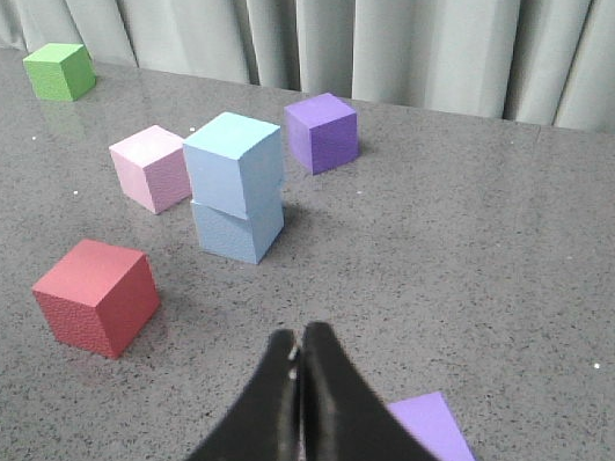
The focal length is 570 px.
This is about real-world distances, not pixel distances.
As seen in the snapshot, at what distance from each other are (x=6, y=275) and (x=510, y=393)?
0.447m

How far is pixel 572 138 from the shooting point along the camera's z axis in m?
0.652

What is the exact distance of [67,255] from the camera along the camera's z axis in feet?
1.496

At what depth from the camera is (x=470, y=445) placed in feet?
1.242

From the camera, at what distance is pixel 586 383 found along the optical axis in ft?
1.340

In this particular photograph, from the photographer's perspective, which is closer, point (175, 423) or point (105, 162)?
point (175, 423)

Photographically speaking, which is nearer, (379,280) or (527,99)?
(379,280)

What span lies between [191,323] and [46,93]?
513 mm

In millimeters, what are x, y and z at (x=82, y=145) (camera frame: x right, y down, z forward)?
(-282, -107, 711)

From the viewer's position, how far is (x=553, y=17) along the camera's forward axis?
2.008ft

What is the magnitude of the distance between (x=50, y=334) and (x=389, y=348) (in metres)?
0.277

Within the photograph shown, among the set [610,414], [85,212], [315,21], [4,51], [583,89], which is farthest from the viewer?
[4,51]

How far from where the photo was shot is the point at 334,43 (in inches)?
30.23

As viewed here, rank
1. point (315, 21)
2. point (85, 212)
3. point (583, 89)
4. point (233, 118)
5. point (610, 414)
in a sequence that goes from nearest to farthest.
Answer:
point (610, 414) < point (233, 118) < point (85, 212) < point (583, 89) < point (315, 21)

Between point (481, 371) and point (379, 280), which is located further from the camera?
point (379, 280)

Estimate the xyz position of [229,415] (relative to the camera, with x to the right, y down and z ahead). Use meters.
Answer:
(-0.011, 0.026, 0.082)

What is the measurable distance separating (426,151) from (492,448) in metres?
0.361

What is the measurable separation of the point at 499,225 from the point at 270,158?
0.230m

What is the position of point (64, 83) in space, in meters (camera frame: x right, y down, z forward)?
(-0.339, -0.204, 0.787)

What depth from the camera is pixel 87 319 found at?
425 mm

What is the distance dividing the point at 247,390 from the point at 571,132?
2.183 ft

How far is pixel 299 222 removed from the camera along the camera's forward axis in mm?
567

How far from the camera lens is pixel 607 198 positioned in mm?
566
